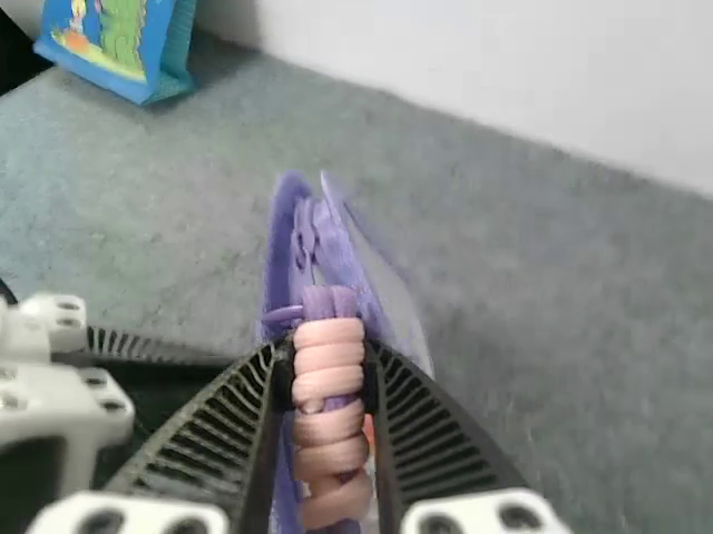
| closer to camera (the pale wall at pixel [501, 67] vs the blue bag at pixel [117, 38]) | pale wall |
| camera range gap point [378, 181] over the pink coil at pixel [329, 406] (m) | 0.374 |
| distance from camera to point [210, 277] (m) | 0.428 |
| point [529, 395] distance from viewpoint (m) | 0.340 |
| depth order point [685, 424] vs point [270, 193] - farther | point [270, 193] |
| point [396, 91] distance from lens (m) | 0.557 |
